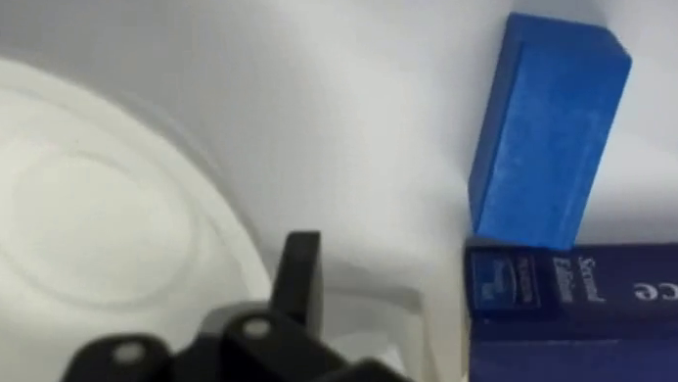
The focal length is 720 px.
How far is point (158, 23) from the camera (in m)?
0.226
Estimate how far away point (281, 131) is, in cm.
23.9
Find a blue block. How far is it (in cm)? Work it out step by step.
Pixel: (565, 64)
Edge pixels: (520, 243), (574, 22)
Size in the image = √((574 − 520)² + (243 − 22)²) = 228 px
True size ≈ 6.5 cm
Distance from the camera = focal length × true size / size in the image = 720 × 6.5 / 228 = 20.5 cm
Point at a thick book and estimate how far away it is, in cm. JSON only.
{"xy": [591, 340], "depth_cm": 19.9}
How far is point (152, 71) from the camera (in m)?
0.233
